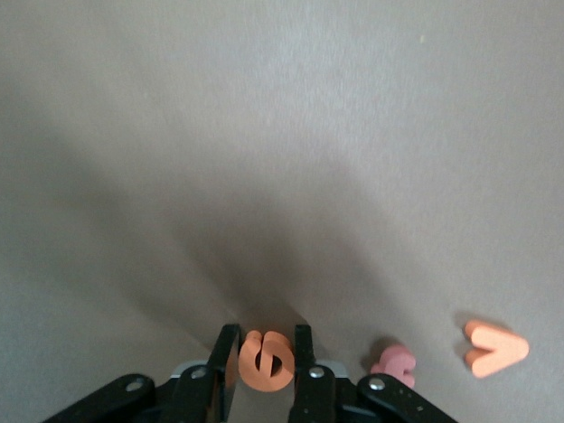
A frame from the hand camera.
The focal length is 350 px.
The range from the camera to the spot at pixel (352, 331) is 6.0 in.
The estimated distance from the spot at pixel (287, 97) to the spot at pixel (238, 317) is 3.8 in.
The distance from the camera to the spot at pixel (238, 317) is 6.1 in.
The spot at pixel (277, 78) is at a depth of 5.5 in.
The camera is separated from the spot at pixel (243, 324) by 6.1 in.
As far as I can tell, the spot at pixel (287, 97) is 5.5 in from the camera.
Along the camera's viewing axis, the spot at pixel (370, 115) is 5.5 in out.
